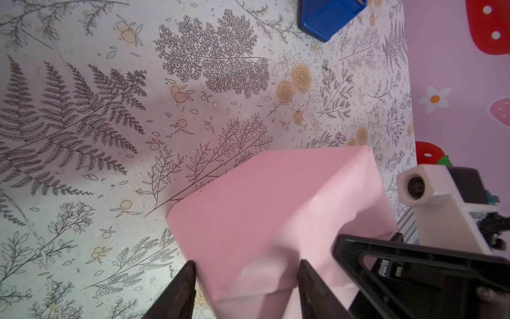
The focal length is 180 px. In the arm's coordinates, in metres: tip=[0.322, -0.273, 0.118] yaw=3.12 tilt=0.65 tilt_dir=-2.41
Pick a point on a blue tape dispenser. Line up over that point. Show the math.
Blue tape dispenser: at (328, 16)
Where the gripper would land: (246, 271)
Gap right in the image ≈ 0.167 m
Gap up in the image ≈ 0.230 m
Image right, in the arm's axes = (cos(yaw), sin(yaw)) = (cos(3.12), sin(3.12)) = (-1.000, 0.022)
Image up, in the arm's axes = (-sin(yaw), cos(yaw)) = (-0.022, -1.000)
Move = gap right × image right + gap up × image up = 0.167 × (-1.000, 0.022) + 0.230 × (-0.022, -1.000) = (-0.172, -0.226) m
Goal = tip + move = (0.322, -0.273) + (-0.172, -0.226) = (0.150, -0.499) m
Distance to move = √((-0.172)² + (-0.226)²) = 0.284 m
Lined up before the move (within 0.02 m)? 0.284 ≥ 0.02, so no
